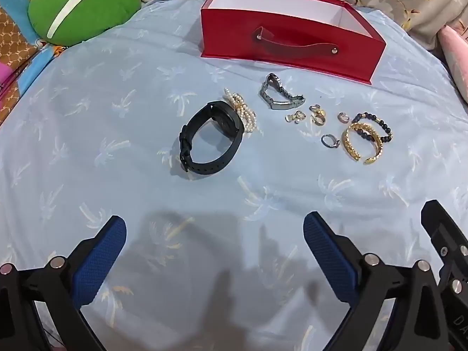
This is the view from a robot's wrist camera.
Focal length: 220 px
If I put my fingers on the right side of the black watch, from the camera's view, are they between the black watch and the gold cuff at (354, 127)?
yes
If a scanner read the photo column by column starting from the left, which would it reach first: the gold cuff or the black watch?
the black watch
